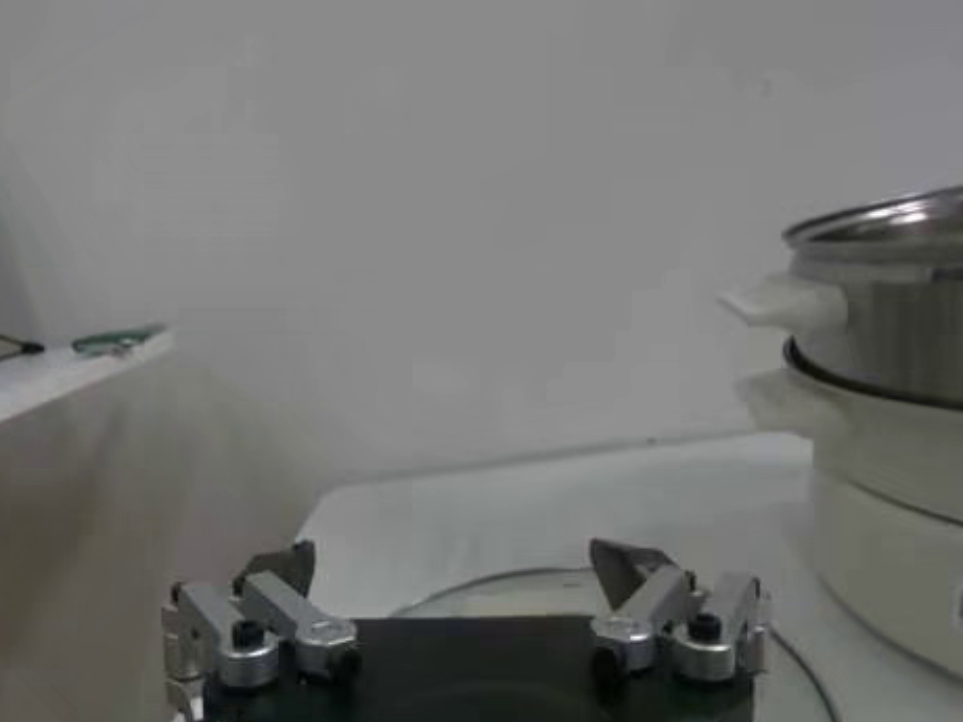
Can you estimate how long the handle @ 792,304 is, in centimetres? close to 6.6 cm
What is the distance between the camera and the handle @ 792,304, in centimetres? It's roughly 34.8 cm from the lens.
